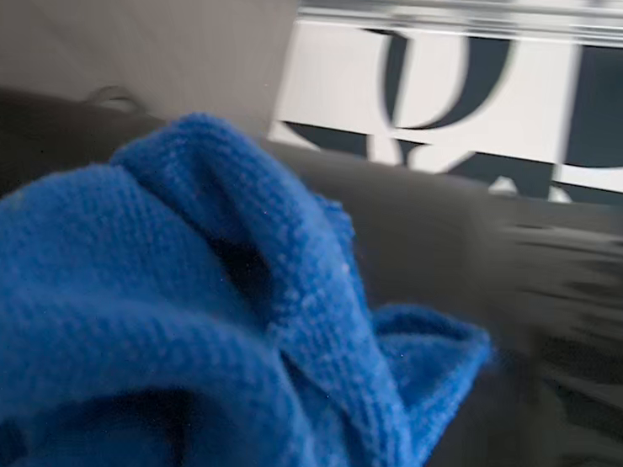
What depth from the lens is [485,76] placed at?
69.6 centimetres

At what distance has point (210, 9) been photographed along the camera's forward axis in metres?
0.421

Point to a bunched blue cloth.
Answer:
(146, 357)

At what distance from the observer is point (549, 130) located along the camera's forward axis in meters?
0.679

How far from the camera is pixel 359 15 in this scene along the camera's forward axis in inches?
27.84

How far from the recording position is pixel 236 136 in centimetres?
7.7

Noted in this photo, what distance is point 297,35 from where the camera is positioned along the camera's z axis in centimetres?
72.6

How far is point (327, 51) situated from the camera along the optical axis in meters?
0.720

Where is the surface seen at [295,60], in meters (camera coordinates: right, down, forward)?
(-0.024, -0.209, 0.722)

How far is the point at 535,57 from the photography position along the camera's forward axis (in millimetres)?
693
